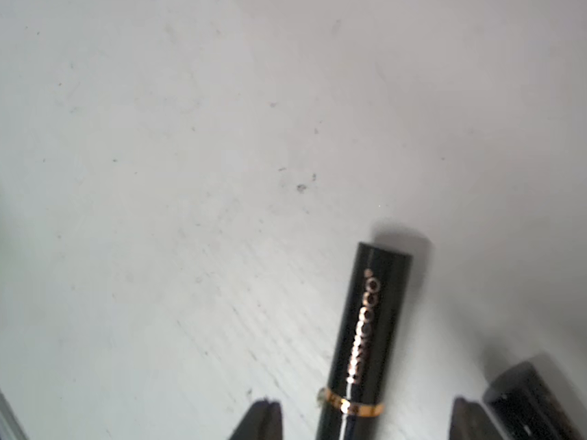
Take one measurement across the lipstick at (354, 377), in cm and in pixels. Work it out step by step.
Physical span ≈ 1.8 cm
Opposite edges: (330, 371), (383, 385)
Span in pixels = √((383 - 330)² + (385 - 371)²) = 55 px
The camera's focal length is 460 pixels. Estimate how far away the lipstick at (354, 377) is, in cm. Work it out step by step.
Depth = focal length × physical span / span in pixels = 460 × 1.8 / 55 = 15.1 cm
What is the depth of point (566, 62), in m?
0.17
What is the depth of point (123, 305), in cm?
19.3
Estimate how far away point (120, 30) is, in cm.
21.0
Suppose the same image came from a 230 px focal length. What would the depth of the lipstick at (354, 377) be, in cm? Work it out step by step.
Depth = focal length × physical span / span in pixels = 230 × 1.8 / 55 = 7.5 cm
